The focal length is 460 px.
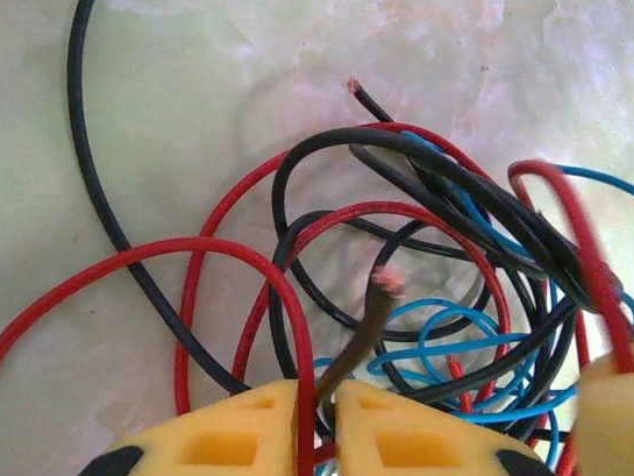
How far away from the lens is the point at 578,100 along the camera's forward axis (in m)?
0.208

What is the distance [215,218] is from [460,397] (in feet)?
0.271

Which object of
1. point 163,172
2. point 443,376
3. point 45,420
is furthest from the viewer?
point 443,376

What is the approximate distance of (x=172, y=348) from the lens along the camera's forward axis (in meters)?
0.110

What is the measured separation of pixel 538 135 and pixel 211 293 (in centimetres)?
15.1

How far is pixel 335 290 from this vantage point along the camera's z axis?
133 mm

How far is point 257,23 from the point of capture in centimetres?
13.8

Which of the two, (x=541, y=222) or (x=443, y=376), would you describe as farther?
(x=443, y=376)

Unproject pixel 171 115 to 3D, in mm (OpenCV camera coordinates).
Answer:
(-39, -33, 121)

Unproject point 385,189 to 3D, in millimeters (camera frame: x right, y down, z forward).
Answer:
(22, -16, 148)

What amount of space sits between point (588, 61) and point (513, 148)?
0.267ft

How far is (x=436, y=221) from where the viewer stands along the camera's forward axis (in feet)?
0.438

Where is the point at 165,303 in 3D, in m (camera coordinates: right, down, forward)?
(-0.036, 0.015, 0.108)

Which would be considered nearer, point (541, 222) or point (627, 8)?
point (541, 222)

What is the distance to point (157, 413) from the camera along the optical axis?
10.6cm

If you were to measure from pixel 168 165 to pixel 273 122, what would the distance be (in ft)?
0.113

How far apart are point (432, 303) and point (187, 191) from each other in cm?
8.0

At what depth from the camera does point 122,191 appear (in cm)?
11.1

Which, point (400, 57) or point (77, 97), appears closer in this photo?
point (77, 97)

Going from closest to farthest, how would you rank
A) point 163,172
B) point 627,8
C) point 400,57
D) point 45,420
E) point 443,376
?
1. point 45,420
2. point 163,172
3. point 443,376
4. point 400,57
5. point 627,8

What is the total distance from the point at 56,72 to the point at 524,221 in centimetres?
11.1

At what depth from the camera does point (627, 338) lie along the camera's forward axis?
0.067 m

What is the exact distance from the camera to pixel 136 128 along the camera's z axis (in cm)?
11.6
